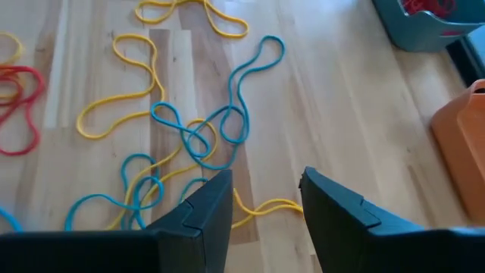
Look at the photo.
If this photo were printed as a transparency, would the grey-blue basket seen at x=420, y=31 appear on the left or right when viewed face-up?
right
If the two vertical halves of the frame changed places, would the part of the grey-blue basket seen at x=420, y=31 be found to the right of the centre line?
no
If this photo were printed on thin paper and viewed from the back against a light, which side would the orange basket seen at x=458, y=120 be on, left or right?
left
Would the centre of the photo get closer to the orange basket seen at x=458, y=120 if the orange basket seen at x=458, y=120 were nudged slightly leftward?
yes
